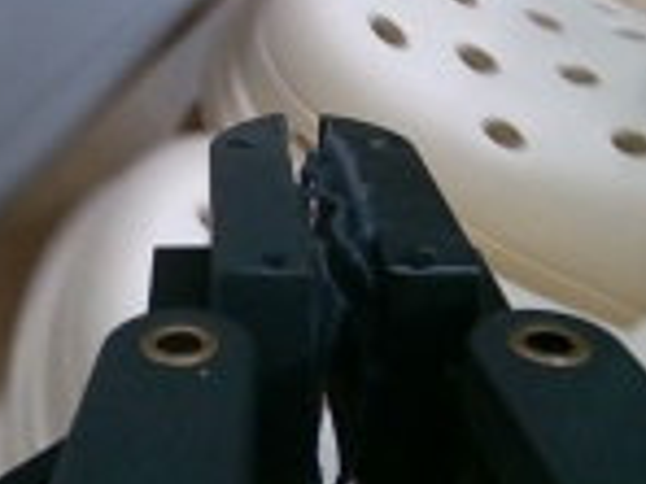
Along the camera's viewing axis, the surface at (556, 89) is 0.227 m out.
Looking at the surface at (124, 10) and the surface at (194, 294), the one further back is the surface at (124, 10).
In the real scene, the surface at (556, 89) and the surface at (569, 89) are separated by 0.003 m, point to point.
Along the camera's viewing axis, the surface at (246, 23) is 0.244 m out.
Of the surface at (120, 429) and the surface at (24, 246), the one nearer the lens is the surface at (120, 429).
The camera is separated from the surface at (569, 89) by 0.227 m.
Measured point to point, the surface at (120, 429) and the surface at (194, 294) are 0.030 m apart.
